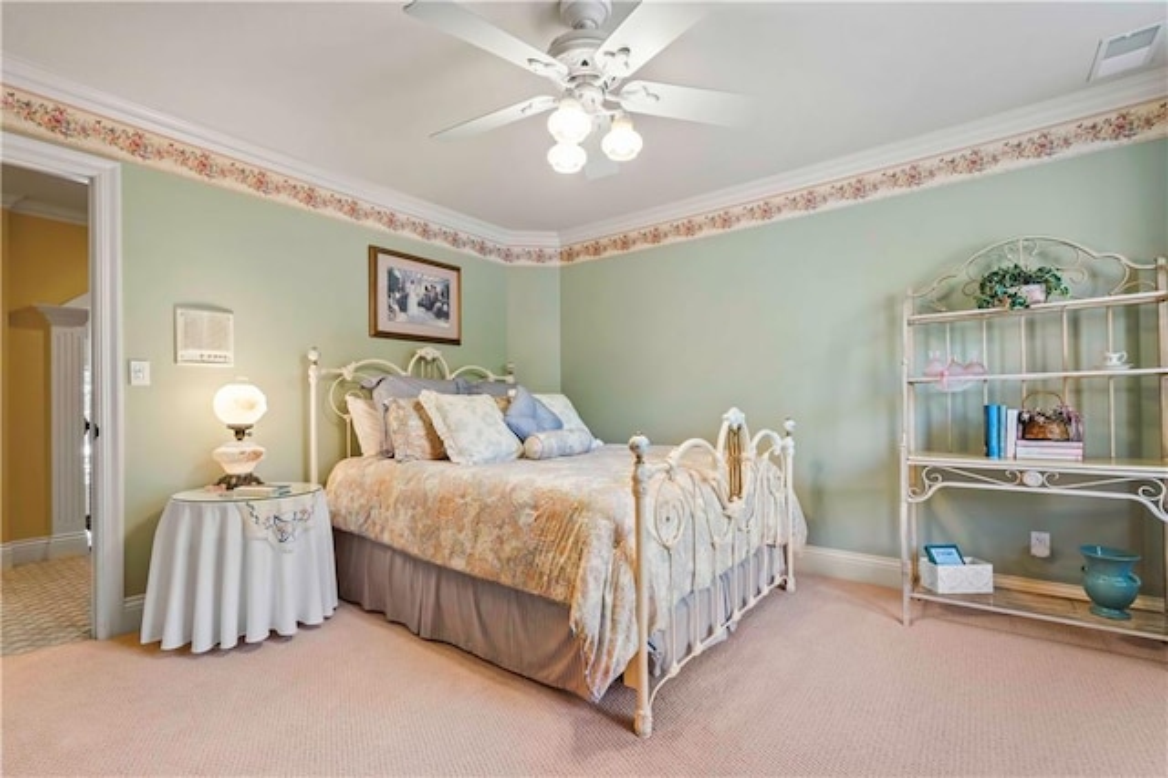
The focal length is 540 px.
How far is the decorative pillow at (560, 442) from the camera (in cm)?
313.1
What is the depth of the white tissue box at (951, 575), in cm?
268.0
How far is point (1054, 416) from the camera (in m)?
2.471
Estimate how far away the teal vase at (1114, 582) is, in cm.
237.7
